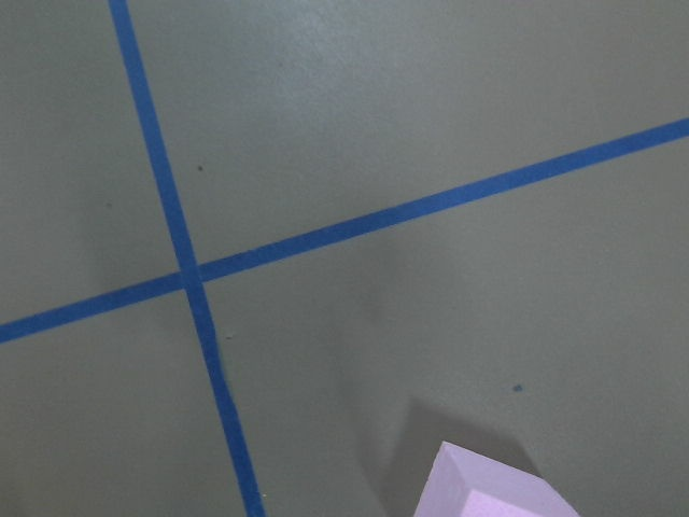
> Has pixel (101, 162) got more than 20 cm of space between it and the camera? (Y/N)
Y.
> depth of pixel (370, 380)
(in cm)
It's about 27.1 cm away.
> How much distance separates the camera from pixel (69, 331), in cm?
Maybe 27.2 cm.
> What distance separates pixel (534, 225) from the camera, in cm?
Estimated at 27.5 cm.
> What's the range from the camera to pixel (38, 439), in cm?
27.0 cm or so.
> How distant is pixel (282, 172) from pixel (534, 225), in cm?
It's about 14.3 cm.
> What is the Euclidean distance between pixel (370, 380) and pixel (101, 162), in cm?
Straight line: 19.2 cm.
